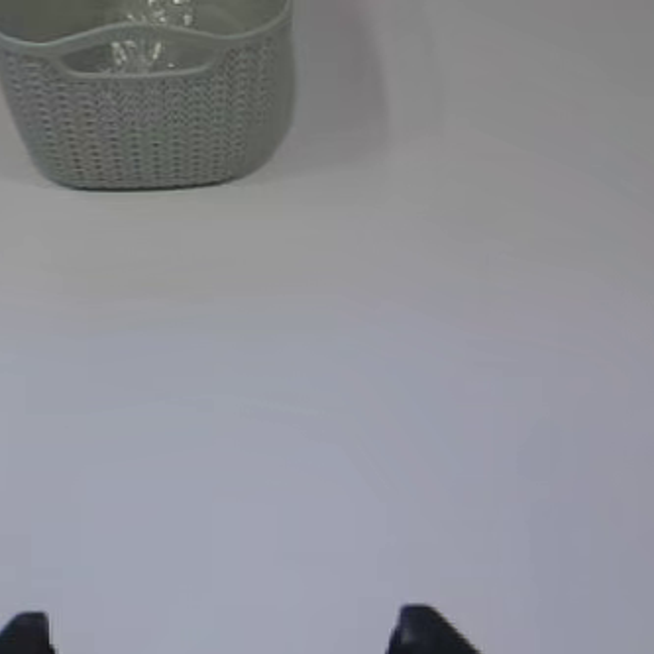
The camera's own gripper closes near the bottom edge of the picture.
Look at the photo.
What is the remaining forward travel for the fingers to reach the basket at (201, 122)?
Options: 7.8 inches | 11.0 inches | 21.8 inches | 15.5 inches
15.5 inches
